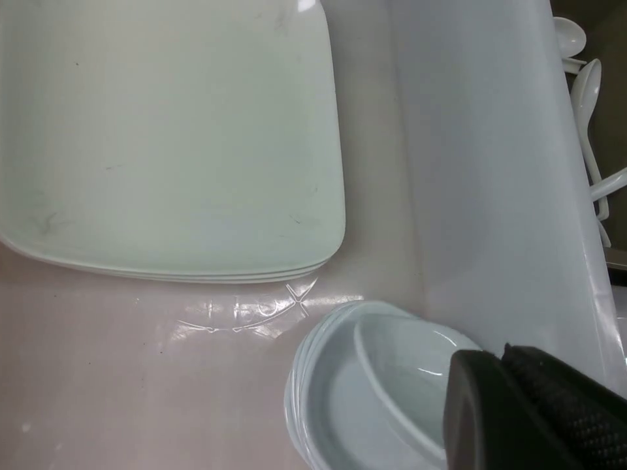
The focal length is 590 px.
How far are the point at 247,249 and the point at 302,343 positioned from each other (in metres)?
0.074

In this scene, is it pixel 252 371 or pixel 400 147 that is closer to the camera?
pixel 252 371

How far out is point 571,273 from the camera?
0.342 m

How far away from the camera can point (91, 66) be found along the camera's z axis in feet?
1.331

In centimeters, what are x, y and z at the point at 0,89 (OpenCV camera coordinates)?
(-19.8, -9.2, 36.6)

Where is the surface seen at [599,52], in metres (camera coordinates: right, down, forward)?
(0.284, -0.181, 0.610)

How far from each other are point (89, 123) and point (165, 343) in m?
0.158

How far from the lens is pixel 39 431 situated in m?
0.340

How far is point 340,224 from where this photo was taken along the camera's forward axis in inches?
16.44

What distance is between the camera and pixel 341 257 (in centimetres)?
45.4

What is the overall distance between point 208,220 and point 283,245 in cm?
5.5

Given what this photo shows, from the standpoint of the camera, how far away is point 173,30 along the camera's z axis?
438 mm

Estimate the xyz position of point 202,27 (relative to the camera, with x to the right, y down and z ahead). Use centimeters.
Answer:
(-8.4, -15.8, 44.9)

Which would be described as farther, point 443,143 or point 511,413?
point 443,143

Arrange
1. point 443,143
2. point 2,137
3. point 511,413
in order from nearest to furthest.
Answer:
point 511,413 → point 2,137 → point 443,143

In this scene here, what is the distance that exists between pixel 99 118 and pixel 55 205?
0.071 metres

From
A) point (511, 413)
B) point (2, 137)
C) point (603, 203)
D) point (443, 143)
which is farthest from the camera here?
point (603, 203)

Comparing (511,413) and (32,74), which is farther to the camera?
(32,74)

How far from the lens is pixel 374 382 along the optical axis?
39.3 centimetres

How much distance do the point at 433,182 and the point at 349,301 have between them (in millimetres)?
111

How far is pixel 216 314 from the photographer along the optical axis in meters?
0.402

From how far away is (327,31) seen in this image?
473 millimetres

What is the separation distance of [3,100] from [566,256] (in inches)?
13.92
